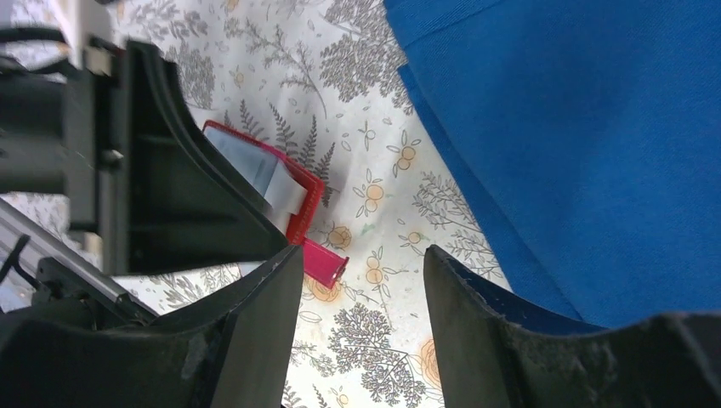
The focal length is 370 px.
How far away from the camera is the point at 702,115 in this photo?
16.7cm

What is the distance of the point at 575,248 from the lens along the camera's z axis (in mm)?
193

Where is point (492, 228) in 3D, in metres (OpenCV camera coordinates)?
(0.079, 0.012, 0.225)

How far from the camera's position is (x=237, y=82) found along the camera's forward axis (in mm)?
311

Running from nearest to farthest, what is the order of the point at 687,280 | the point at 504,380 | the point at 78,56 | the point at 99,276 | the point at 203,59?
1. the point at 504,380
2. the point at 78,56
3. the point at 687,280
4. the point at 203,59
5. the point at 99,276

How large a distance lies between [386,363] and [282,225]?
12.6 cm

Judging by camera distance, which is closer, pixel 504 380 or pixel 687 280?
pixel 504 380

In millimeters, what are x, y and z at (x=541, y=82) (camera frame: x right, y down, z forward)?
(94, -67, 193)

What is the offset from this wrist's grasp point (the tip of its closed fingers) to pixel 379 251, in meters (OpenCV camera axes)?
(0.012, 0.013, 0.118)

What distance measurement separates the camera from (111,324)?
1.235ft

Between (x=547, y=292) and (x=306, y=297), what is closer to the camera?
(x=547, y=292)

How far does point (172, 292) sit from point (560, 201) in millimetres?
342

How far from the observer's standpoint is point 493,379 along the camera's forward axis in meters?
0.070

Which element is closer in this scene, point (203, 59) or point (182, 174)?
point (182, 174)

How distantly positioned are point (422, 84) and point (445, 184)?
0.219ft

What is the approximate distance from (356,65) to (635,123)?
177mm

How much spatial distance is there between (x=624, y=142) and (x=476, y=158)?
0.072 meters

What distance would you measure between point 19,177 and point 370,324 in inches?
8.54

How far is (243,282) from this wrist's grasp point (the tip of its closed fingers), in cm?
5.7

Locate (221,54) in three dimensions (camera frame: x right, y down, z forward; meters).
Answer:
(-0.124, -0.133, 0.317)

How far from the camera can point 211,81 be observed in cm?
32.3

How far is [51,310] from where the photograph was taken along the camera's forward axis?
0.358 m

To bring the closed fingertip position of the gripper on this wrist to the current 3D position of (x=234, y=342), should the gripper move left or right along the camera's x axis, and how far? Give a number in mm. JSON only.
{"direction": "left", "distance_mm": 26}

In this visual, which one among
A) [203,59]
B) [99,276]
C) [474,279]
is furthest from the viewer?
[99,276]

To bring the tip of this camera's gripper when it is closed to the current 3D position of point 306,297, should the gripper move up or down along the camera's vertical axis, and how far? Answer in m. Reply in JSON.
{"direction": "down", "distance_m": 0.052}

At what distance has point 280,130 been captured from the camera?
296 mm

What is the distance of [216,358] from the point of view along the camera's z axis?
6.6 cm
